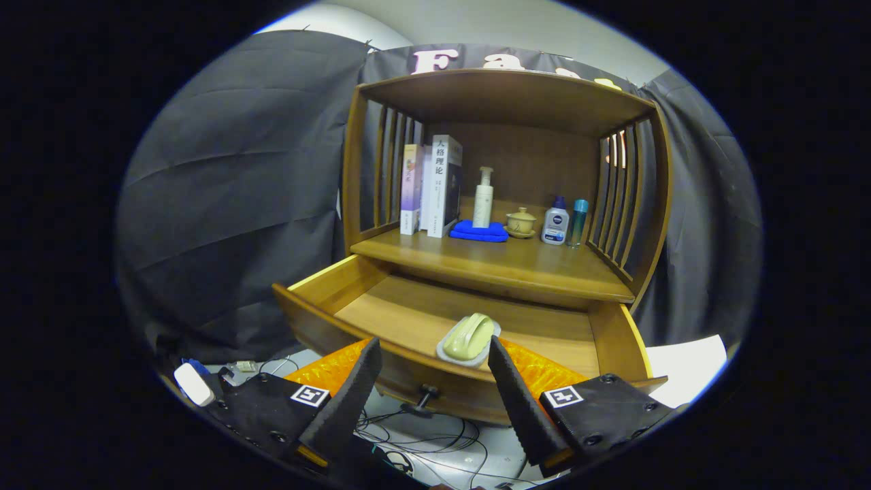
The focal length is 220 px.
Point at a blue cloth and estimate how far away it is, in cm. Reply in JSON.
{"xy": [494, 233], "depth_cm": 49.6}
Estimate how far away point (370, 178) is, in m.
0.888
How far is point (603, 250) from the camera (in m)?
0.426
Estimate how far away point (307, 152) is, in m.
0.745
